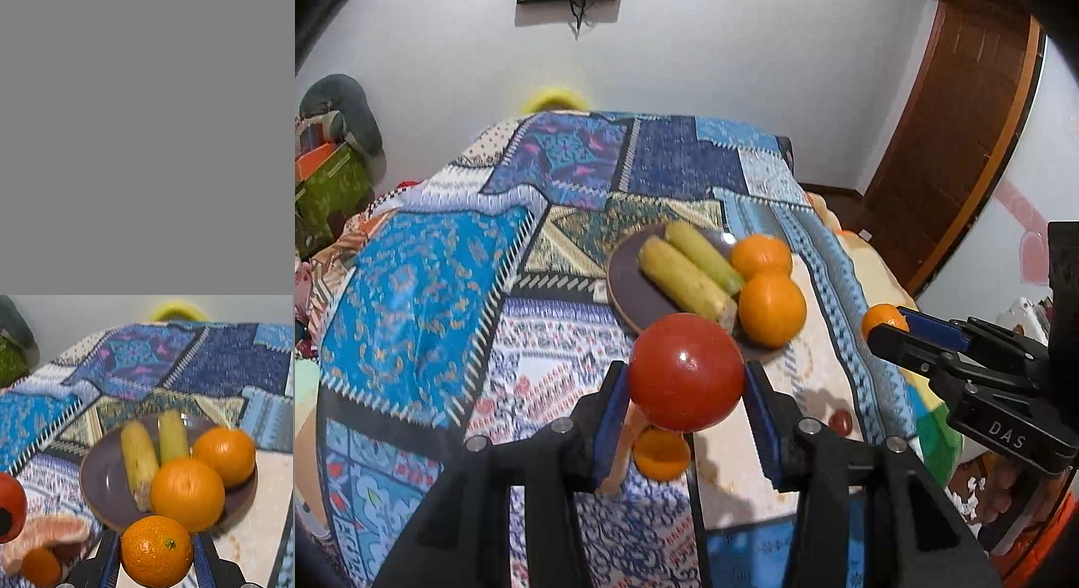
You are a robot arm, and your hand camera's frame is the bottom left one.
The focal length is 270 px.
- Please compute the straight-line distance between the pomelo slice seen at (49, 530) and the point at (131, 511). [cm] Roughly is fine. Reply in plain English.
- Measured point to point, the pomelo slice seen at (49, 530) and the point at (131, 511) are 9 cm apart.
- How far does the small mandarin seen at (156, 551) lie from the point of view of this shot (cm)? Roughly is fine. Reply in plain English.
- The distance from the camera to the small mandarin seen at (156, 551) is 10 cm.
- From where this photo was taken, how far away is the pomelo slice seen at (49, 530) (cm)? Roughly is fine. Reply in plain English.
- Along the camera's viewing axis, the pomelo slice seen at (49, 530) is 25 cm out.
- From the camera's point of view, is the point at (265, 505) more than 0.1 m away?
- yes
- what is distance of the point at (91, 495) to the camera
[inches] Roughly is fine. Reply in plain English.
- The range from the camera to the point at (91, 495) is 11 in.
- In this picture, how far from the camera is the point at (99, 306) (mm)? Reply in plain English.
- Along the camera's viewing axis, the point at (99, 306) is 1333 mm out.
